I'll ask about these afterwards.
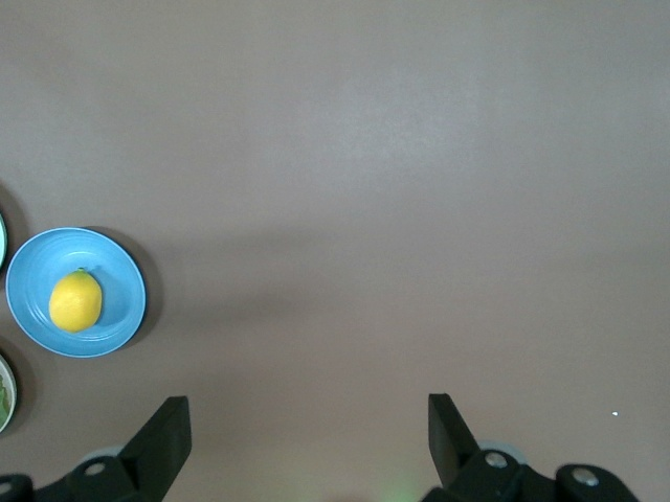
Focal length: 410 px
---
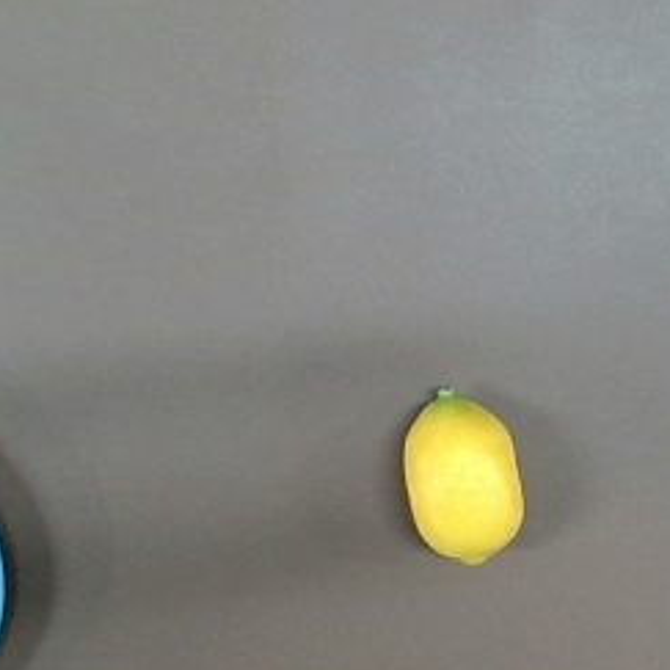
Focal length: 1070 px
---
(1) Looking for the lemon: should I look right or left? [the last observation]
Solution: right
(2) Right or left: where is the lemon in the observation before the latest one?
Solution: left
